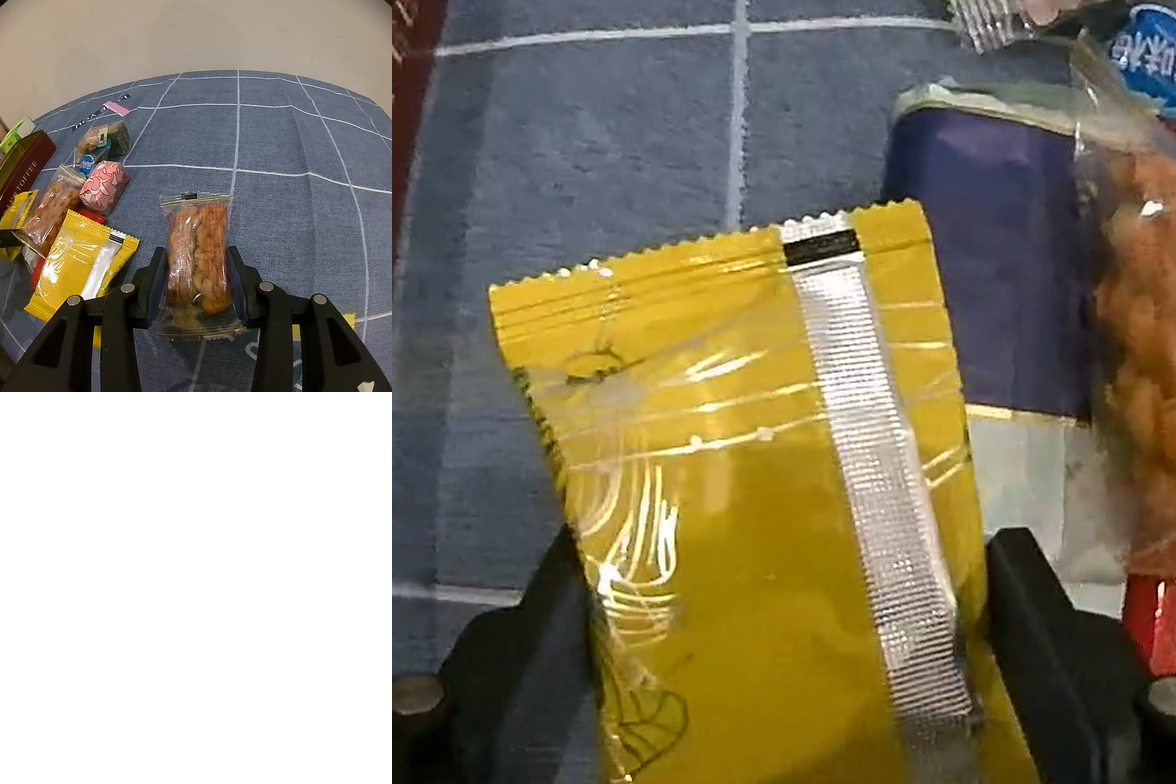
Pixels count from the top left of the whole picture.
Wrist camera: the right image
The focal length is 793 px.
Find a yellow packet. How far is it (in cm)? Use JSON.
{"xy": [770, 534], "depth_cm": 10.1}
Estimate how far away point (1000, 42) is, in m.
0.17
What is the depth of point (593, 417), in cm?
10.2
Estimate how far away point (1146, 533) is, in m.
0.12
